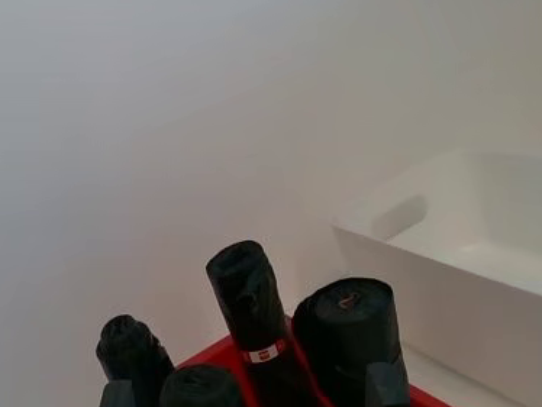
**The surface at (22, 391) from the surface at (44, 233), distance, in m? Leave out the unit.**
0.142

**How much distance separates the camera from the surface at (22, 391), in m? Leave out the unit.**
0.483

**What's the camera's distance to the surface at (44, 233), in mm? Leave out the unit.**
473

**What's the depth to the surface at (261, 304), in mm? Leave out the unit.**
397

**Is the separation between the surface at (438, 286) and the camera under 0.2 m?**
No

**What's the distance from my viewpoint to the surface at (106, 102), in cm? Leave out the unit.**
48.6

